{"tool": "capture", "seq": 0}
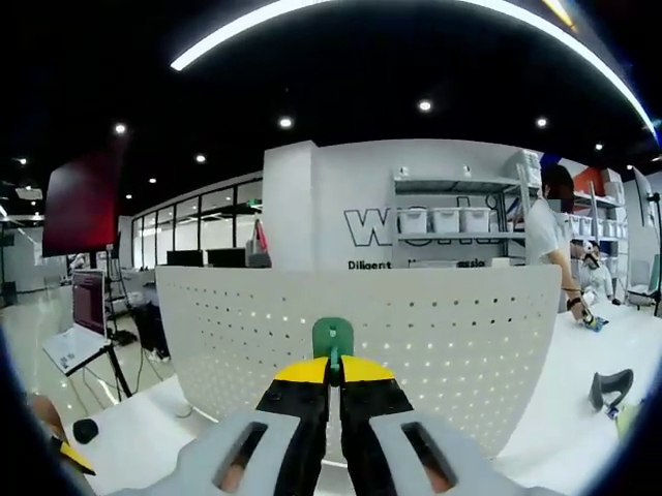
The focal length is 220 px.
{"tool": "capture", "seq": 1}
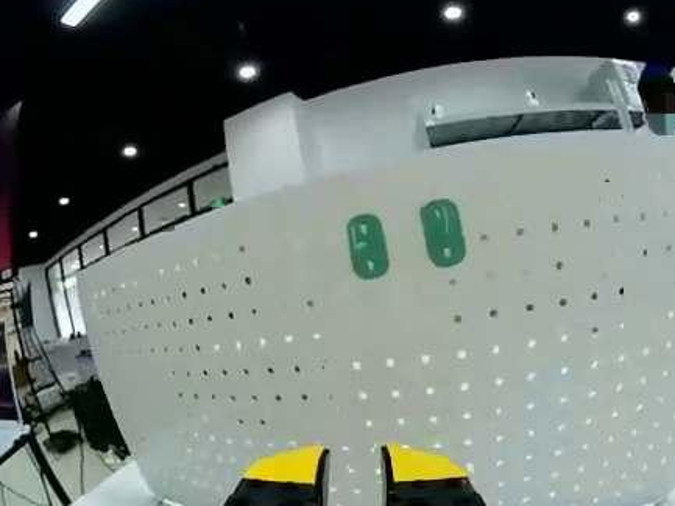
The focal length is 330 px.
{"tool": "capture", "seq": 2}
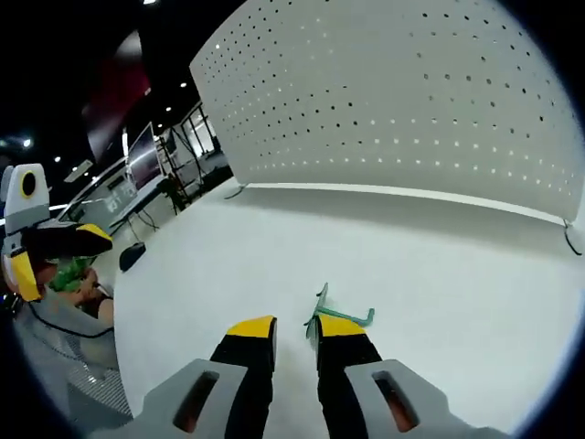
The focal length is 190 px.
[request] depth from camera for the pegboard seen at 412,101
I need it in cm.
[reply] 15 cm
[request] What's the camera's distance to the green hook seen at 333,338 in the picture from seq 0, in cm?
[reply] 12 cm
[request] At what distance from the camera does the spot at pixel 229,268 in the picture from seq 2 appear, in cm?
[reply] 22 cm
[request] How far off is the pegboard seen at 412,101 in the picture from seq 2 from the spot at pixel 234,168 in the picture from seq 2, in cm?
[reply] 41 cm
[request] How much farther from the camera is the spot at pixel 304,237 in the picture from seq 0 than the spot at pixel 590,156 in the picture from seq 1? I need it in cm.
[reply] 236 cm
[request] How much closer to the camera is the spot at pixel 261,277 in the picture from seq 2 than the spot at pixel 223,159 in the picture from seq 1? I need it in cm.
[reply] 344 cm
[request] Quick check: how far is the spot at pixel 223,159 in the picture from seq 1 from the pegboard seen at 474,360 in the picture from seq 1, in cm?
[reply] 390 cm
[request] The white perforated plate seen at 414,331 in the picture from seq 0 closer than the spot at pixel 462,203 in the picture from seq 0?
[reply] yes
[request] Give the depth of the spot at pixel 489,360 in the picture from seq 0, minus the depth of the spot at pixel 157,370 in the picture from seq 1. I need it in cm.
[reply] -11 cm
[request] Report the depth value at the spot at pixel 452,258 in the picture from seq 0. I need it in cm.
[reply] 228 cm
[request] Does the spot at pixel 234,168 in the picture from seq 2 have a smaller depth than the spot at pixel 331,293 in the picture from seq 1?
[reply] no
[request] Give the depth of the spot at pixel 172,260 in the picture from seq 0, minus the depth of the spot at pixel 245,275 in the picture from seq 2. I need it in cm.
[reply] 200 cm
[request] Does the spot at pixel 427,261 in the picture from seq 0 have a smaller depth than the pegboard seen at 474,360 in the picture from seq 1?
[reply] no
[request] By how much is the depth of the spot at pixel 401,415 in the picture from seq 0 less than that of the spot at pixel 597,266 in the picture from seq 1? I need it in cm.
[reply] 12 cm
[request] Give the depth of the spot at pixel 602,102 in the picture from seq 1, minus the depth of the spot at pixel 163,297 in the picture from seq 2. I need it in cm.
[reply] 161 cm
